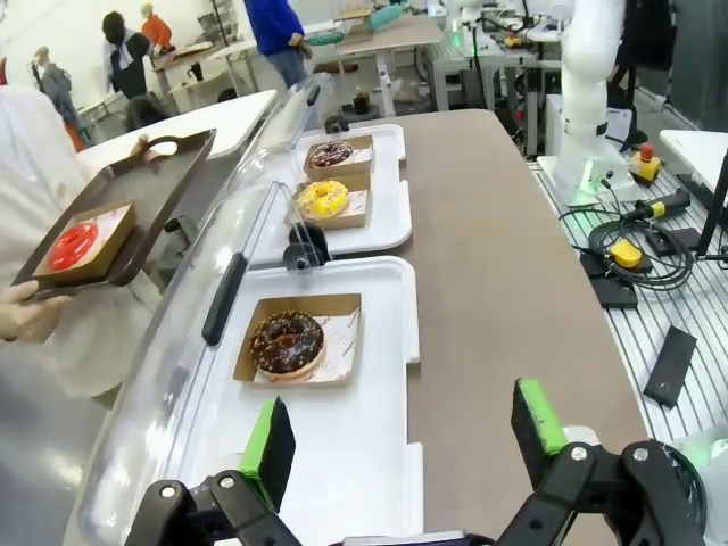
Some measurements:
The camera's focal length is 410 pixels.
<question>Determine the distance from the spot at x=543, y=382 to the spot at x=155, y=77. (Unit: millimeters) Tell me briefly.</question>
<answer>It comes to 4421 millimetres.</answer>
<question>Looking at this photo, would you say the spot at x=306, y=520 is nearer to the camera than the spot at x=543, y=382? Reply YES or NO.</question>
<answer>YES.</answer>
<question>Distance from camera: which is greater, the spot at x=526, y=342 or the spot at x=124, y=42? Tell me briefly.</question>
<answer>the spot at x=124, y=42</answer>
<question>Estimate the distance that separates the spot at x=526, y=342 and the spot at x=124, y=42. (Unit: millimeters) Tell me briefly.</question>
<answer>Roughly 3961 millimetres in a straight line.</answer>
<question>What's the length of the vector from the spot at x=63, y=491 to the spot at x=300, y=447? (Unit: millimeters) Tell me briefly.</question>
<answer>1659 millimetres</answer>
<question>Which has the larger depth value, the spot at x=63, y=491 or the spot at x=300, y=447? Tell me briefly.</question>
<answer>The spot at x=63, y=491, I'd say.</answer>
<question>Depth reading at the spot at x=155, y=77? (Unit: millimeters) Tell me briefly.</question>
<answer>The spot at x=155, y=77 sits about 3499 millimetres away.</answer>
